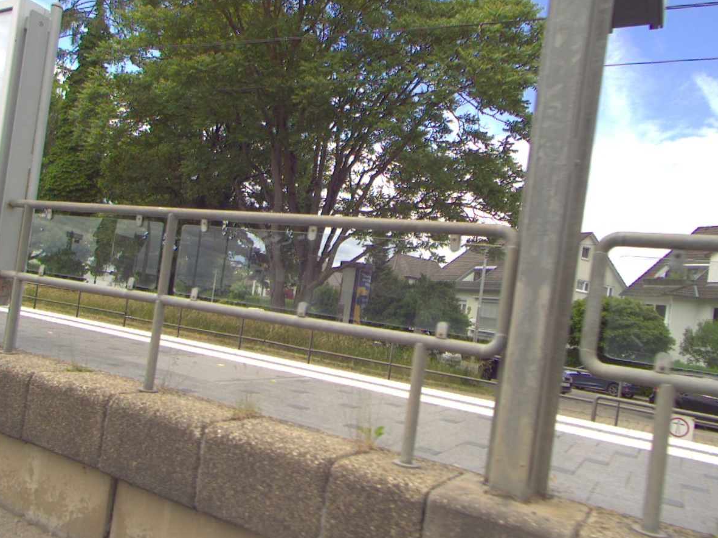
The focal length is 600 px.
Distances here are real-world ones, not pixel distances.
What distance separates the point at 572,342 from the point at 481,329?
49.5 m

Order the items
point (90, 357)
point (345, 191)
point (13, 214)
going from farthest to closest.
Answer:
point (345, 191) > point (90, 357) > point (13, 214)

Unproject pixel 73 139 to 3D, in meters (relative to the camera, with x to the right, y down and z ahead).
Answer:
(-10.99, -4.79, 22.63)

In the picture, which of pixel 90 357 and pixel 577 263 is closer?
pixel 577 263

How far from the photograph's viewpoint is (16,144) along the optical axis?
3.58 metres

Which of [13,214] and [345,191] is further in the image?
[345,191]

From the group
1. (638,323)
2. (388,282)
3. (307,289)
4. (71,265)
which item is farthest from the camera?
(388,282)

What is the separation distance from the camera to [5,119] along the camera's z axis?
361 cm

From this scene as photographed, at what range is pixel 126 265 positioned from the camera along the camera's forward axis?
1559 inches

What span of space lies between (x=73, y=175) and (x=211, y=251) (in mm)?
7225

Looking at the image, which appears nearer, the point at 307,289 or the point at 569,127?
the point at 569,127

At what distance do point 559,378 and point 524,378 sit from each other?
0.14 metres

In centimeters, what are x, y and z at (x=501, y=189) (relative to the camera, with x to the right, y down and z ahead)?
(389, -207, 1692)

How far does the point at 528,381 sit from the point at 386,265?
65129 mm

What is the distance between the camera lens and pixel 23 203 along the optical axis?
139 inches

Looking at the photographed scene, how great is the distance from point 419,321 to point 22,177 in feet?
51.0

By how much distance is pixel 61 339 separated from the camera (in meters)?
4.75

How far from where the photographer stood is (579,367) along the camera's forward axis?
2.15 metres

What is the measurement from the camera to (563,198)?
6.90ft

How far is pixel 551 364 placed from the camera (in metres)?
2.07

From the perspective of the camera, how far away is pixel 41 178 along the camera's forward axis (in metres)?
3.81

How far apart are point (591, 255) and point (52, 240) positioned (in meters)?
28.1

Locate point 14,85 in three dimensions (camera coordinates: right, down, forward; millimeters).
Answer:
(-2131, -1093, 3625)
